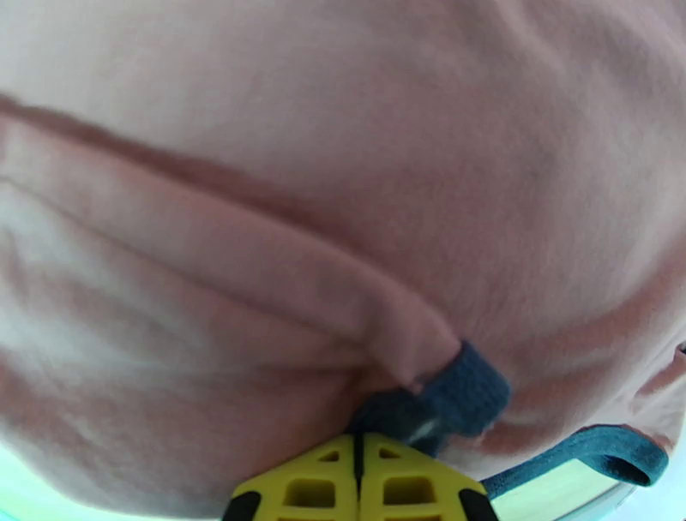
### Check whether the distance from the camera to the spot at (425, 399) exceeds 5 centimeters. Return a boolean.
true

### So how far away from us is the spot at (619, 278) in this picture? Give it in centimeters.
Estimated at 9.1 centimeters.

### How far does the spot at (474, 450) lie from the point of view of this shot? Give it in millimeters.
About 94 millimeters from the camera.

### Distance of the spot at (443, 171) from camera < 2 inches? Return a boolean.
false

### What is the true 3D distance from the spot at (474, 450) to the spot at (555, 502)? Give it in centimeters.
approx 15.8 centimeters

